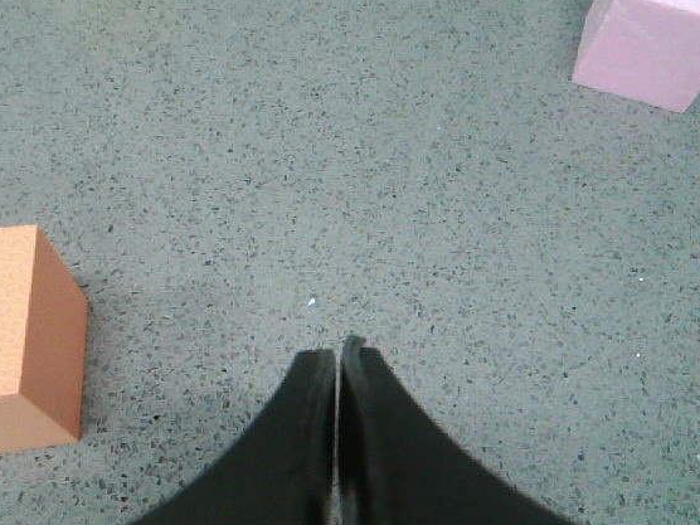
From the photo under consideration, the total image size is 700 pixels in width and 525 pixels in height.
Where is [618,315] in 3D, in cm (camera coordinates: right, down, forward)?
(11.9, 2.3, 27.9)

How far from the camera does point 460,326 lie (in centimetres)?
27.0

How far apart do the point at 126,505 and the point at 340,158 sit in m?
0.181

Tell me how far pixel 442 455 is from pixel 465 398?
0.592 feet

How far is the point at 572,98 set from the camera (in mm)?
342

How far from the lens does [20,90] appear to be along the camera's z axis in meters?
0.319

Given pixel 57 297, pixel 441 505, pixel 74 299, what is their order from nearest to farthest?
pixel 441 505
pixel 57 297
pixel 74 299

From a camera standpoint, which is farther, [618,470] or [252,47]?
[252,47]

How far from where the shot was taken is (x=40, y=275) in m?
0.210

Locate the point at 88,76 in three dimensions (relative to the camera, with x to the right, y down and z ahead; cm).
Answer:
(-13.9, -9.9, 32.7)

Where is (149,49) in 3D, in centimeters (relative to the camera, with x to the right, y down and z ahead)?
(-11.1, -11.8, 33.9)

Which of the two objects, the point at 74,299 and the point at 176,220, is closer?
the point at 74,299

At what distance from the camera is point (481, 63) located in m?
0.352

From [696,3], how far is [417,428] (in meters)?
0.300

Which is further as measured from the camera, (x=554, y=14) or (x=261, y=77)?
(x=554, y=14)

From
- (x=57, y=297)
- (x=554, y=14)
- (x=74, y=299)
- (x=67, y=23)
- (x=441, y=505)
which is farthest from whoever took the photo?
(x=554, y=14)

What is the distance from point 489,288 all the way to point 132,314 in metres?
0.156

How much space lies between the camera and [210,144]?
309 millimetres

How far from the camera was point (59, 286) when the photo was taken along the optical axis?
0.228 metres

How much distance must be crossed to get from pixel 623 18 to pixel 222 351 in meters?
0.251

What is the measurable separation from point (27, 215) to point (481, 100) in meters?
0.237

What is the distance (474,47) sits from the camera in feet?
1.174

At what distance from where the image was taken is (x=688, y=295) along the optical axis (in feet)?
0.940
